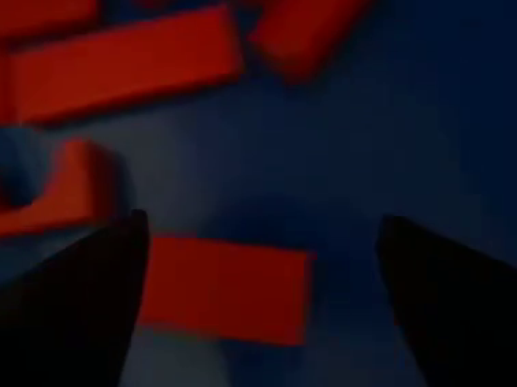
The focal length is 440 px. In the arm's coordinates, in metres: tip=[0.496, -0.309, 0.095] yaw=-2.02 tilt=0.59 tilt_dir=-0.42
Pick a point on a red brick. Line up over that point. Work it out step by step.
Red brick: at (222, 289)
Where the gripper would land: (248, 239)
Error right in the image: about -0.009 m
Error up in the image: about -0.016 m
Image right, in the arm's axes = (cos(yaw), sin(yaw)) = (cos(-2.02), sin(-2.02)) = (-0.434, -0.901)
Image up, in the arm's axes = (-sin(yaw), cos(yaw)) = (0.901, -0.434)
Move = error right * image right + error up * image up = -0.009 * (-0.434, -0.901) + (-0.016) * (0.901, -0.434) = (-0.011, 0.015) m
New position = tip + move = (0.496, -0.309) + (-0.011, 0.015) = (0.485, -0.294) m
Distance to move = sqrt((-0.011)^2 + 0.015^2) = 0.019 m
Lined up already (within 0.02 m)? 0.019 < 0.02, so yes
